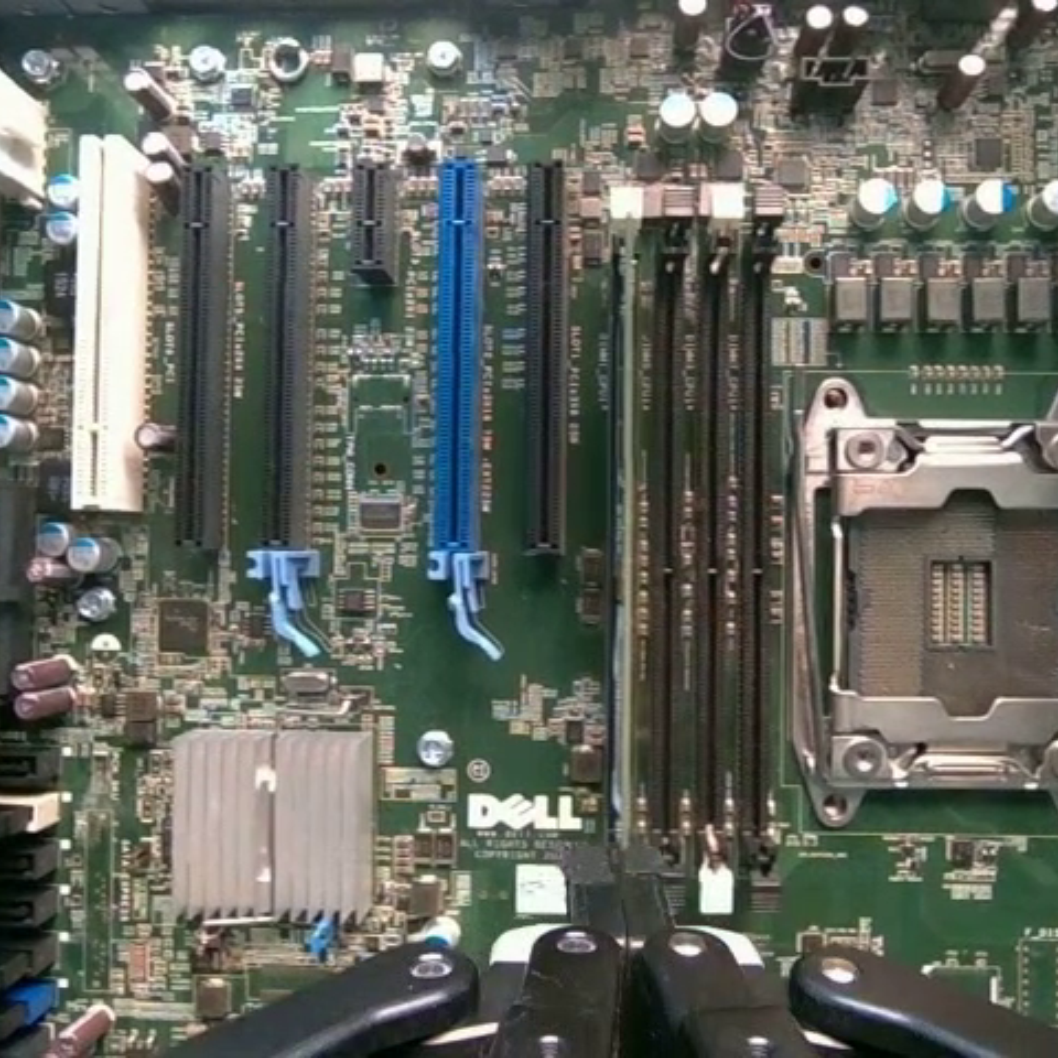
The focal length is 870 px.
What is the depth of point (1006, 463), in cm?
19.5
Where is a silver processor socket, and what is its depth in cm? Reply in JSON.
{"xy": [962, 596], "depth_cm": 20.0}
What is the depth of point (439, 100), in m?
0.21
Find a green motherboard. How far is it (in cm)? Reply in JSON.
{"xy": [400, 662], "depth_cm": 20.7}
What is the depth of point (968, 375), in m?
0.20
